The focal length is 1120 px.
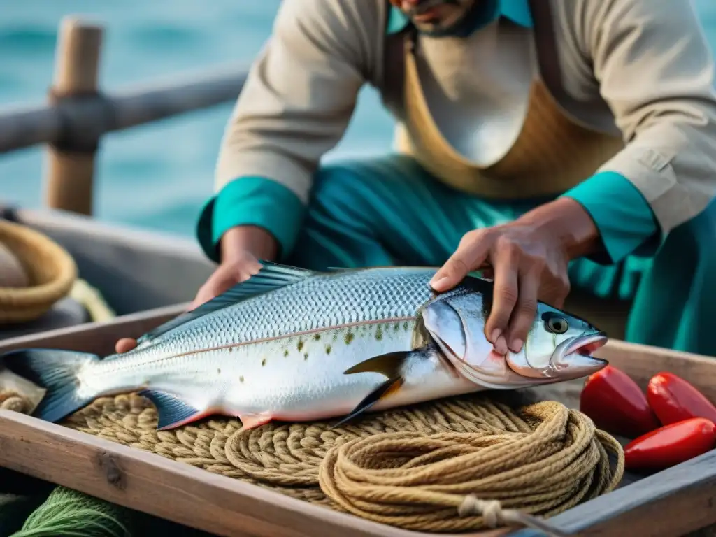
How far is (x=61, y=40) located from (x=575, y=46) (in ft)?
8.83

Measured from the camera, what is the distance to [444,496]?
1560mm

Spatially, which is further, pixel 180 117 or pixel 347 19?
pixel 180 117

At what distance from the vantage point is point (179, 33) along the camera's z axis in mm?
16531

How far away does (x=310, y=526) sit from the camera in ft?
5.19

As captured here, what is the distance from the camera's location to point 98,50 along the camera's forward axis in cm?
455

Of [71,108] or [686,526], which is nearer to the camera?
[686,526]

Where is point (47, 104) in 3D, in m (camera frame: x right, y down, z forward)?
(-1.22, -0.64, 4.39)

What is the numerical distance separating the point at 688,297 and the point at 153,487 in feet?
4.35

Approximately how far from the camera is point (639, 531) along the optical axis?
164 centimetres

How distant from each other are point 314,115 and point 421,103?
0.89ft

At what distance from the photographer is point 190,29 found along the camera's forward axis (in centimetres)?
1666

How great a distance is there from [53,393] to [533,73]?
4.25 ft

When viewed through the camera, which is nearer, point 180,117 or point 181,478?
point 181,478

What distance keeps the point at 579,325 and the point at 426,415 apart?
0.31m

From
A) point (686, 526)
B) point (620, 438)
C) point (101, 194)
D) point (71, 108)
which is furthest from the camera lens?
point (101, 194)

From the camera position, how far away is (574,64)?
2594 millimetres

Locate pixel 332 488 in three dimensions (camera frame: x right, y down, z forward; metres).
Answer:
(-0.04, 0.33, 1.70)

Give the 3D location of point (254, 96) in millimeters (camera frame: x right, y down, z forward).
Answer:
(-266, -441, 2869)

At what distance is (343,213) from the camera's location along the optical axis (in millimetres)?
2820

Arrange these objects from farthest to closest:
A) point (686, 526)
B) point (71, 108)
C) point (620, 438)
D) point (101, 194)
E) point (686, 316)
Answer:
1. point (101, 194)
2. point (71, 108)
3. point (686, 316)
4. point (620, 438)
5. point (686, 526)

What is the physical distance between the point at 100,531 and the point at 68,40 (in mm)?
3064

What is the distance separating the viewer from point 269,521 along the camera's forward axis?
1634 mm
